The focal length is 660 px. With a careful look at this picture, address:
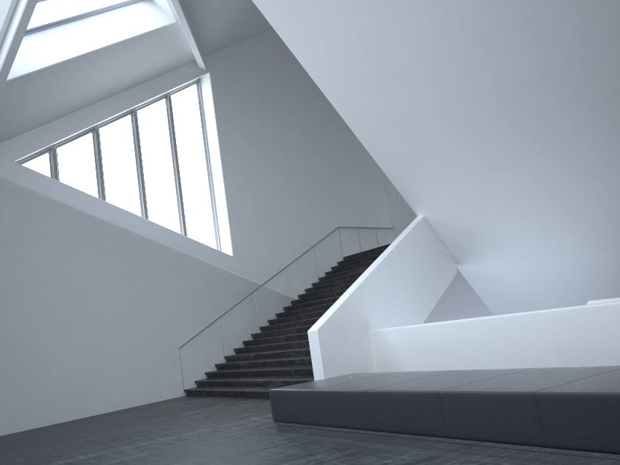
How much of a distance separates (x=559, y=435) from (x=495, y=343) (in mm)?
5571

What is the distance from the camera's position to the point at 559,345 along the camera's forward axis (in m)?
9.69

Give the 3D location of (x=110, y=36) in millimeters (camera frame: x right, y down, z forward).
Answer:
(-4889, -4807, 16016)

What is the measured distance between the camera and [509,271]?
674 inches

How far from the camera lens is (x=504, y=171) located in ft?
43.2

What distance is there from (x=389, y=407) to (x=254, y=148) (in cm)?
1533

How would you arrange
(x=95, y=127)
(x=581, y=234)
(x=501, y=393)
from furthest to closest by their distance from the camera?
1. (x=95, y=127)
2. (x=581, y=234)
3. (x=501, y=393)

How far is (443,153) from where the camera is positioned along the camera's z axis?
13834 millimetres

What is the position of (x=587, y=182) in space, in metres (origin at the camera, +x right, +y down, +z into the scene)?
(5.00, -0.91, 11.96)

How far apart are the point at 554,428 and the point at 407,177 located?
10808 millimetres

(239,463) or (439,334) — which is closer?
(239,463)

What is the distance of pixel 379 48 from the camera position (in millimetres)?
11918

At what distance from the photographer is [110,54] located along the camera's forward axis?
16162 millimetres

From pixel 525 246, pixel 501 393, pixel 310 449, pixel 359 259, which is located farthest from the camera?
pixel 359 259

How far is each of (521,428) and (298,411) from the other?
364 cm

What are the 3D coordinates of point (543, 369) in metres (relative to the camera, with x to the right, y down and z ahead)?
(2.41, 1.42, 6.91)

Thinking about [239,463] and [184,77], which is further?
[184,77]

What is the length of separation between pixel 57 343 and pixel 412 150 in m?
9.24

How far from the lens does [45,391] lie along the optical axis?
48.8 feet

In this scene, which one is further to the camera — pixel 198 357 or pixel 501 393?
pixel 198 357

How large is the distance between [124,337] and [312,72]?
26.6 feet

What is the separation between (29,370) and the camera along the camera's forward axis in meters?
14.7

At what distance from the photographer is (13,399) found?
47.1 feet
